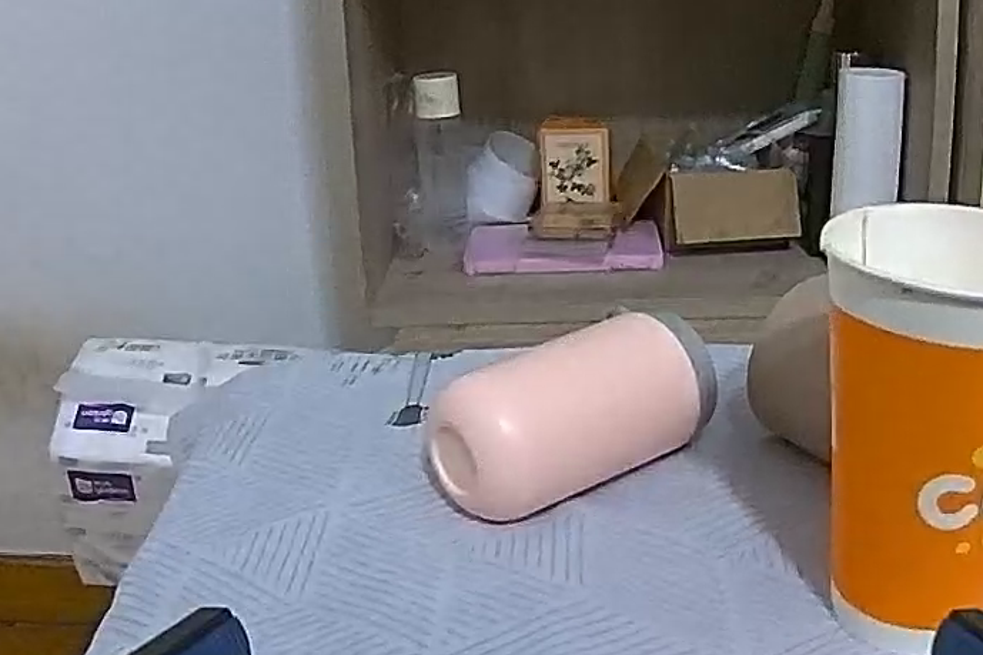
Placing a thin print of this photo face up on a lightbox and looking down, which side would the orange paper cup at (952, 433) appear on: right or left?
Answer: Right
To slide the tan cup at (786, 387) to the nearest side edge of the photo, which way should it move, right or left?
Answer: Right
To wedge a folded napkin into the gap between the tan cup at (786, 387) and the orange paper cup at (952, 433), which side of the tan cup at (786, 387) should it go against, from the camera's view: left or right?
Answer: Right
